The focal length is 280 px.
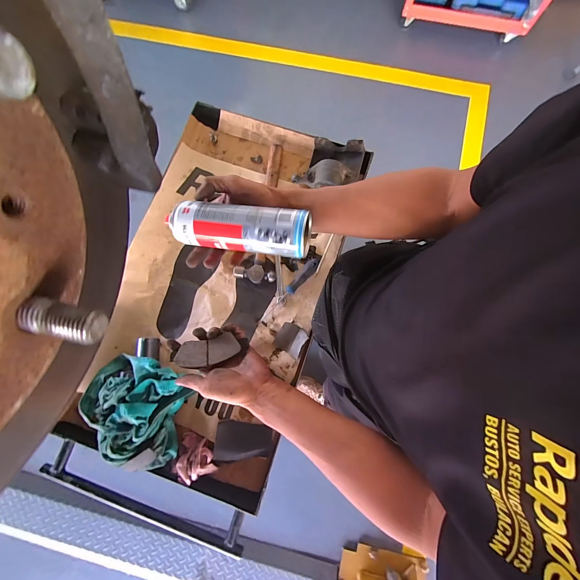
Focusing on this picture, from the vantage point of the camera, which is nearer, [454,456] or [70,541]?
[454,456]

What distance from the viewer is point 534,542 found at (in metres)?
0.173

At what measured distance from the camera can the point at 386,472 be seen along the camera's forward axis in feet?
1.089

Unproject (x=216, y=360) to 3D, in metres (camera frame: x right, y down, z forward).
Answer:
(-0.115, 0.110, 0.442)

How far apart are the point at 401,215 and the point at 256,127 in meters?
0.485

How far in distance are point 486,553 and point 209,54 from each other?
2270 millimetres

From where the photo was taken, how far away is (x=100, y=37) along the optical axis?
3.22 inches

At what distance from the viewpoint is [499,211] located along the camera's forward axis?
22.4 cm

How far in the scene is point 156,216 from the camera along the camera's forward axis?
653 mm

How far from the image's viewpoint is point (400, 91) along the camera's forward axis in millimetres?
1672

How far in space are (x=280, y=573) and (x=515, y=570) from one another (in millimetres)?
1492

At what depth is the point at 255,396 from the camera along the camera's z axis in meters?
0.405

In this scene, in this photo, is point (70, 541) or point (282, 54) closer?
point (70, 541)

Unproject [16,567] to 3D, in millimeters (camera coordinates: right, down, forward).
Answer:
(-1110, 1127, 1147)

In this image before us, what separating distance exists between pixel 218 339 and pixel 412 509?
1.090ft

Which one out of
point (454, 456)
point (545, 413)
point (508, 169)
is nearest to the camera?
point (545, 413)

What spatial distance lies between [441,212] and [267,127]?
1.626 feet

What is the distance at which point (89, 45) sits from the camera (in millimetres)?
82

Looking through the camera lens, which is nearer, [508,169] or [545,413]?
[545,413]

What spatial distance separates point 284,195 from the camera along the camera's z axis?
1.397 ft

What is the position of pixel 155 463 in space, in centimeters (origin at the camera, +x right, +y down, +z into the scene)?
(-25.6, 33.0, 53.6)

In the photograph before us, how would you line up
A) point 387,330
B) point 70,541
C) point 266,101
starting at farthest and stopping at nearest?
point 266,101 → point 70,541 → point 387,330

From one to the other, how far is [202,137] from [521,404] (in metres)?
0.791
